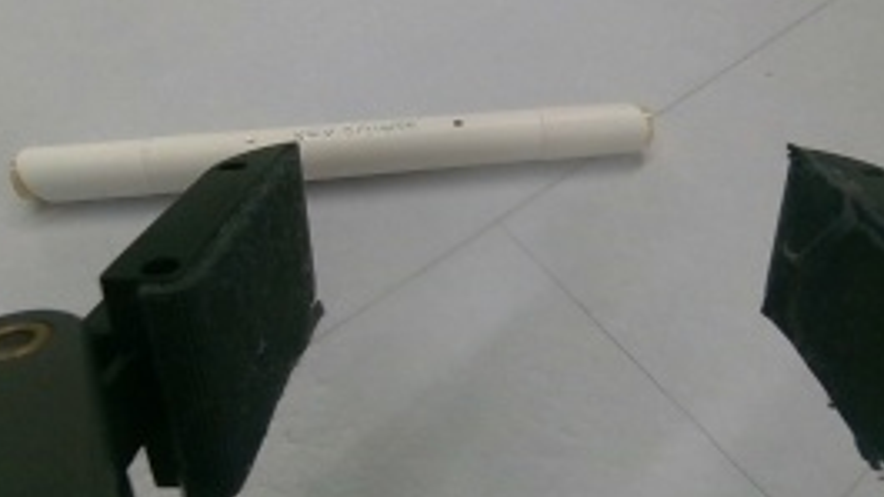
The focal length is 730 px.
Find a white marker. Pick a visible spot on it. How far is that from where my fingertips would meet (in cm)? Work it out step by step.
Where the fingertips would meet: pixel (525, 232), depth ~ 10.8 cm
White marker: pixel (331, 151), depth ~ 16.6 cm
Ahead = object depth - fingertip depth = 16.6 - 10.8 = 5.8 cm
Right of the fingertips ~ -4.2 cm
Down from the fingertips ~ -2.1 cm
Distance = sqrt(ahead**2 + right**2 + down**2) = sqrt(5.8**2 + (-4.2)**2 + (-2.1)**2) = 7.5 cm
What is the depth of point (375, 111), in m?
0.18
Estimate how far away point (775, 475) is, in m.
0.14
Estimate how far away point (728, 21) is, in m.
0.21
